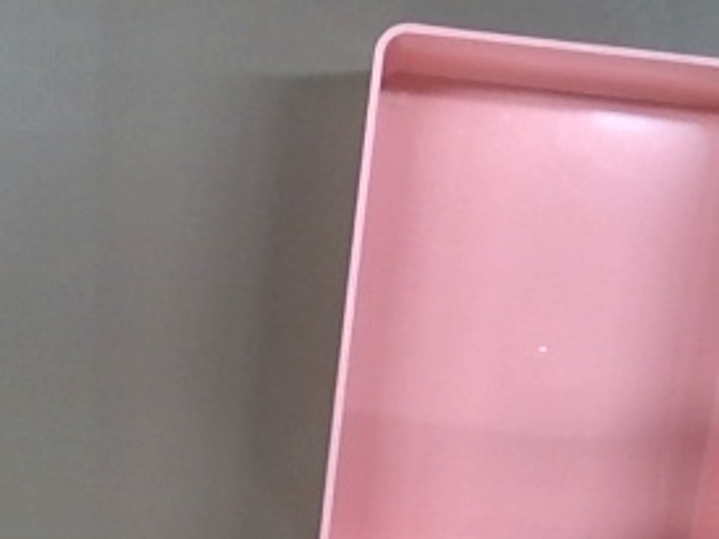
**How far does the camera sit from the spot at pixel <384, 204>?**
Around 22.7 inches.

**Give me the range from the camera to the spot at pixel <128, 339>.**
Around 22.7 inches.

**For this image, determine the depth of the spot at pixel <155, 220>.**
Around 22.5 inches.

